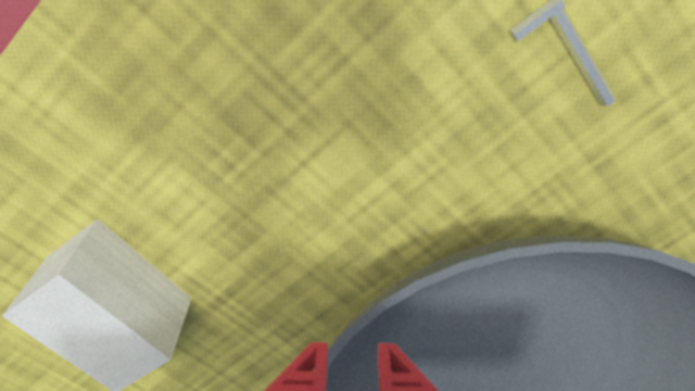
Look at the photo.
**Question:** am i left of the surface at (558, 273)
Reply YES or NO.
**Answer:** YES.

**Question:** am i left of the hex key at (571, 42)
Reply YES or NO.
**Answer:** YES.

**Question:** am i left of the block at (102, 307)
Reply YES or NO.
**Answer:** NO.

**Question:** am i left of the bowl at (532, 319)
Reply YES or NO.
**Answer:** YES.

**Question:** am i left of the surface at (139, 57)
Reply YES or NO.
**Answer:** NO.

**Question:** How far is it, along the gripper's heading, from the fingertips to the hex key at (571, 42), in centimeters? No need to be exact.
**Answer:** 6 centimeters.

